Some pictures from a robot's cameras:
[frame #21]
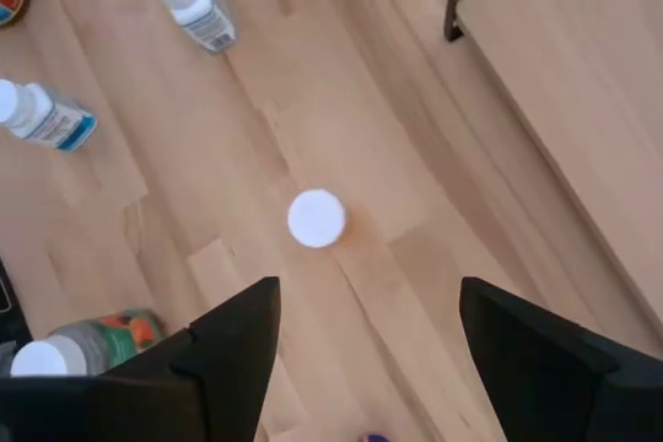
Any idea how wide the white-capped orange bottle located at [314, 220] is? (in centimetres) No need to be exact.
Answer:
4
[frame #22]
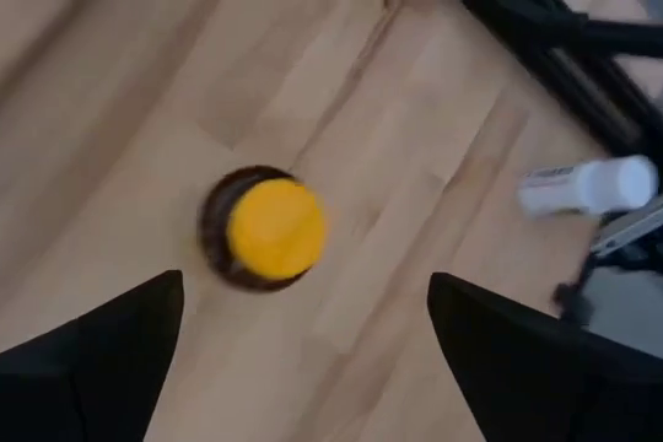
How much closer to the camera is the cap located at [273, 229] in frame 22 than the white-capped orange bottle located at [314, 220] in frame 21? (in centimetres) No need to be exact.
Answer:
12
